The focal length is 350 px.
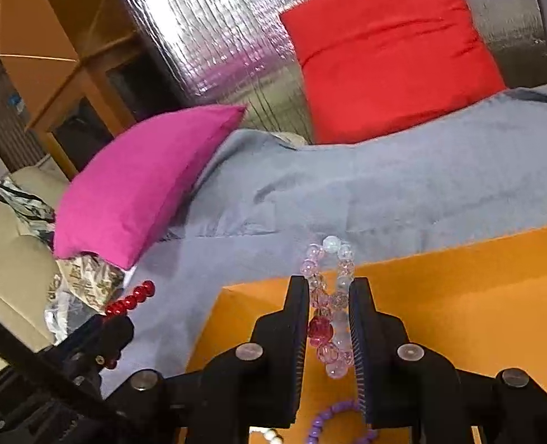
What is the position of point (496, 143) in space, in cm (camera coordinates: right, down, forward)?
(28.9, -9.9, 37.2)

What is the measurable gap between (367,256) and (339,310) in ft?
0.748

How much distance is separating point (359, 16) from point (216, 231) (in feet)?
1.701

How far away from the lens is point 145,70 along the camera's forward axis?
917 mm

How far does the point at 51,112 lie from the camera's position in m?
0.871

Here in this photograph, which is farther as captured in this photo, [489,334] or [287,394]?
[489,334]

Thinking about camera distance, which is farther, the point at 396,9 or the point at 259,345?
the point at 396,9

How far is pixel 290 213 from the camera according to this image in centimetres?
49.0

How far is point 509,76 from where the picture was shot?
25.78 inches

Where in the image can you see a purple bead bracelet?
(338, 433)

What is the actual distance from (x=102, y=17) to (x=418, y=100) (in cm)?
90.4

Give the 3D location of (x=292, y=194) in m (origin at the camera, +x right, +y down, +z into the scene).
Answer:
(0.028, -0.041, 0.517)

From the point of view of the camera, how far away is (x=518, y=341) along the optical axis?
0.194m

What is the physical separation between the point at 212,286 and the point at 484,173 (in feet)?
1.258

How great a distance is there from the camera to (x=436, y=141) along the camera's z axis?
450 mm

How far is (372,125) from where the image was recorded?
0.601m

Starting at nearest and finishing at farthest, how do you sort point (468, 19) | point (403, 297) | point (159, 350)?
1. point (403, 297)
2. point (159, 350)
3. point (468, 19)

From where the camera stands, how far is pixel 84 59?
730 millimetres
